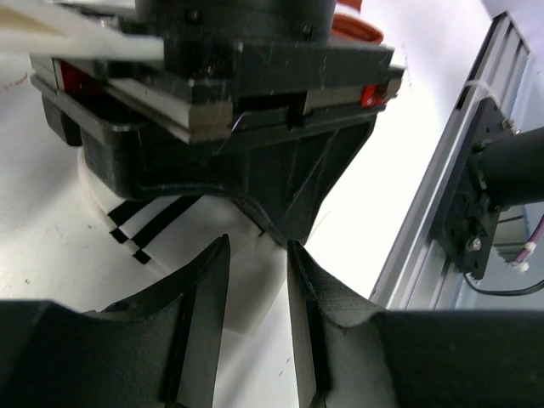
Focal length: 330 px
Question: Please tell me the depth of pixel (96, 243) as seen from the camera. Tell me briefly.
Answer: The camera is 5.5 inches from pixel (96, 243).

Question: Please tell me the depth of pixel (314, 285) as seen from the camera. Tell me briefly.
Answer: The camera is 3.6 inches from pixel (314, 285).

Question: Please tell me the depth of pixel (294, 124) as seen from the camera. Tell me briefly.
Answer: The camera is 3.7 inches from pixel (294, 124).

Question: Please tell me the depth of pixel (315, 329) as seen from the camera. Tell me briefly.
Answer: The camera is 2.3 inches from pixel (315, 329).

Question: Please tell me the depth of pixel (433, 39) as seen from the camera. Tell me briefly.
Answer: The camera is 13.2 inches from pixel (433, 39).

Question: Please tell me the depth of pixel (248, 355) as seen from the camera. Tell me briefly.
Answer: The camera is 6.6 inches from pixel (248, 355).

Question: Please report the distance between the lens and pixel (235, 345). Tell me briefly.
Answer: Roughly 6.5 inches.

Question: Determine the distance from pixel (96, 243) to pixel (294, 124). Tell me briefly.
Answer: Somewhere around 4.0 inches.

